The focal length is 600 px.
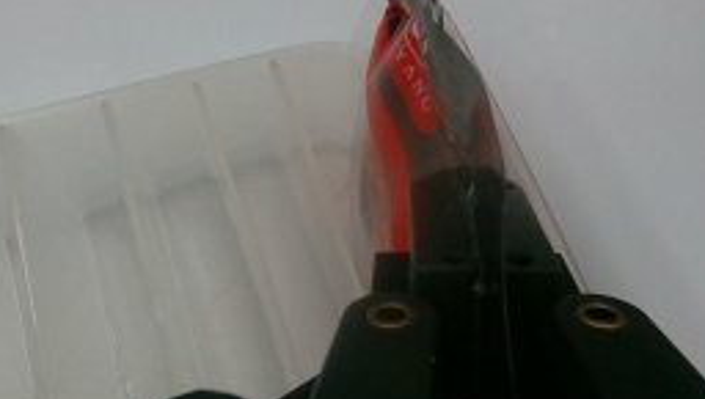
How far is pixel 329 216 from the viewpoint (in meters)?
0.227

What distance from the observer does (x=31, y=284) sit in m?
0.213

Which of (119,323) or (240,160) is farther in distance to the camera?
(240,160)

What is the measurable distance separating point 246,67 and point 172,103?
0.084 ft

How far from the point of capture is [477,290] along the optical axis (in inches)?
3.19

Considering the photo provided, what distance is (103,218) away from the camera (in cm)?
22.2

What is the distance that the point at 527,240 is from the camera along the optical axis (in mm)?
87

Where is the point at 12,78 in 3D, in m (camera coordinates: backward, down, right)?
(-0.243, -0.047, -0.132)

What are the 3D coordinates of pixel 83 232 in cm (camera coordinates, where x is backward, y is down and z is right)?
(-22.0, 1.2, -9.4)

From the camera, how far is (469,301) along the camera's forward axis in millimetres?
81

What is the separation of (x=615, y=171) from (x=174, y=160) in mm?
175

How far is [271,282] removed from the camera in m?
0.217

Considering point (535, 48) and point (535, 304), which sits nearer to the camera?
point (535, 304)

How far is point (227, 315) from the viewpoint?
213 mm

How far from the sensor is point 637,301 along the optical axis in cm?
22.4

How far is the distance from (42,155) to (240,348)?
0.287 feet

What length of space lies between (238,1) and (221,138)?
76 millimetres

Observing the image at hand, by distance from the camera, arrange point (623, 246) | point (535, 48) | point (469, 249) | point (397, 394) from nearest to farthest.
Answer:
point (397, 394) < point (469, 249) < point (623, 246) < point (535, 48)

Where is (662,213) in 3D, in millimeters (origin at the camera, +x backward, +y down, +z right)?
(-238, 6, 128)

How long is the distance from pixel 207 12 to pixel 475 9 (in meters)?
0.118

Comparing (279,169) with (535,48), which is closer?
(279,169)

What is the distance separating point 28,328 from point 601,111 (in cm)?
23.6

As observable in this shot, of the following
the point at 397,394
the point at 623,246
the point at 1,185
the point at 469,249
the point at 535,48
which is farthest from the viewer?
the point at 535,48
